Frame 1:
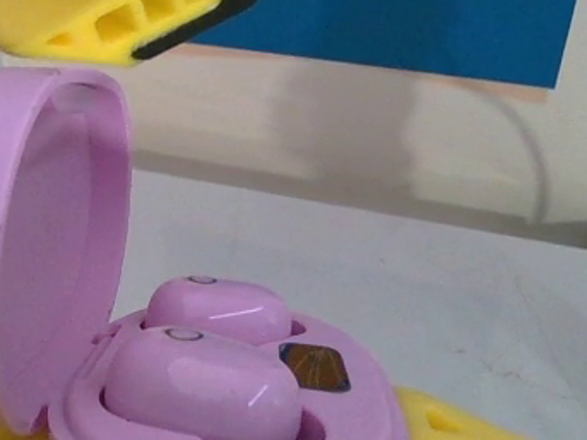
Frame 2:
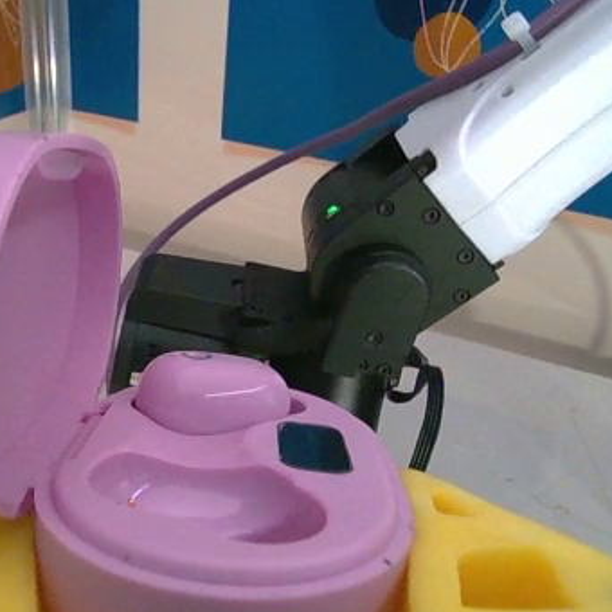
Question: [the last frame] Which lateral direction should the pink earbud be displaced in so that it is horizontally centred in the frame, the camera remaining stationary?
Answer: right

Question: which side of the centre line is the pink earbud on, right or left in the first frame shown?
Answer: left

